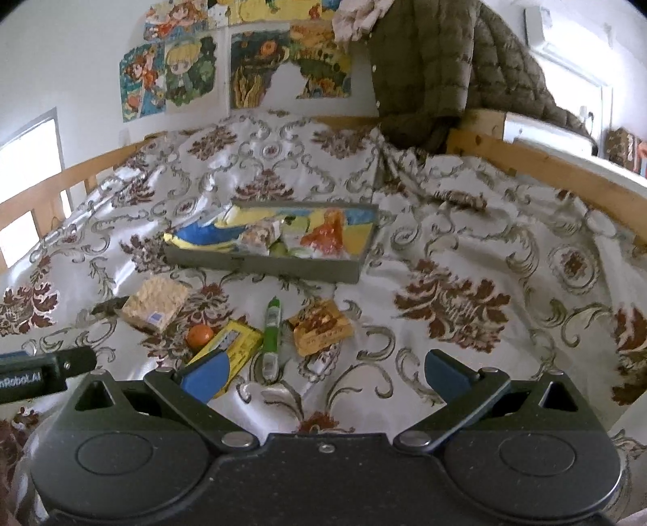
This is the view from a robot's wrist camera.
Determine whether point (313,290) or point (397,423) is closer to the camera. point (397,423)
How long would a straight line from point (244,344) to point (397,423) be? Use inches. 8 inches
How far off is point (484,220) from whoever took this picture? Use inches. 18 inches
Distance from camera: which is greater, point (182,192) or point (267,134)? point (267,134)
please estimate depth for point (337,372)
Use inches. 11 inches
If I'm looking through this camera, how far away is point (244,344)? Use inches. 13 inches
